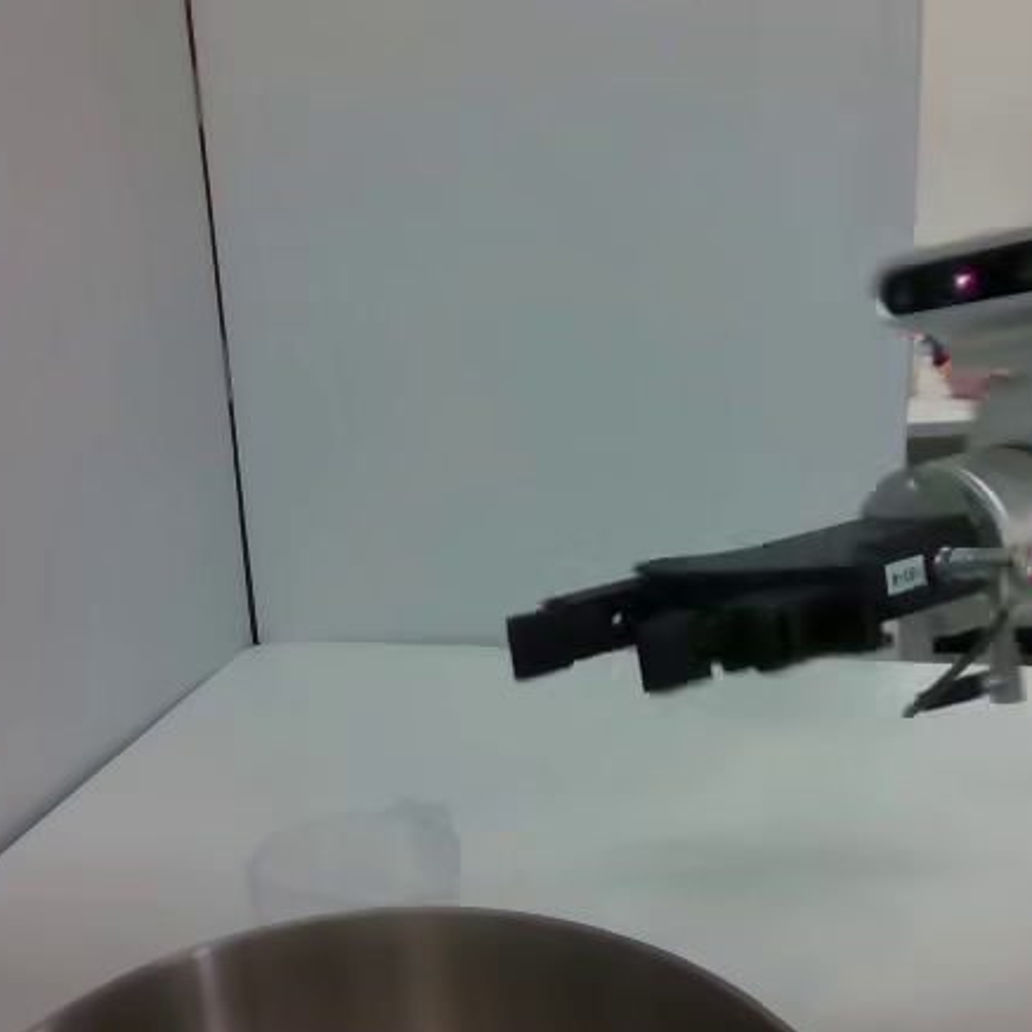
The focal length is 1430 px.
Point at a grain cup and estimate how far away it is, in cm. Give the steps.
Pixel: (355, 844)
Edges: (248, 871), (459, 849)
Apparent size = √((459 - 248)² + (871 - 849)²) = 212 px
Physical size ≈ 9.3 cm
Distance from the camera = focal length · physical size / apparent size = 1430 · 9.3 / 212 = 62.7 cm
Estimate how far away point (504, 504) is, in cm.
85.9
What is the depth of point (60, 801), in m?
0.715
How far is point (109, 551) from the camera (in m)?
0.751
